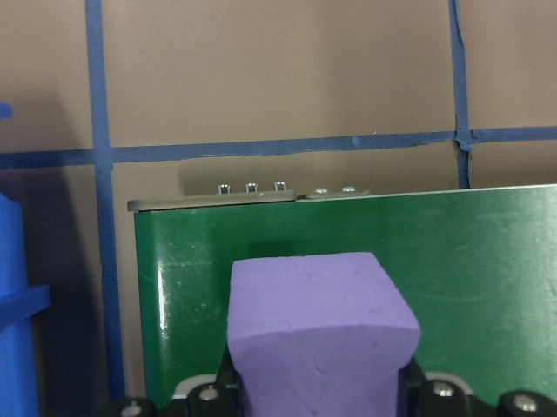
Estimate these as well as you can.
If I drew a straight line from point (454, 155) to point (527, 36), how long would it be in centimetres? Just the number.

10.3

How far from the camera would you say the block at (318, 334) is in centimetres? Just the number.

11.7

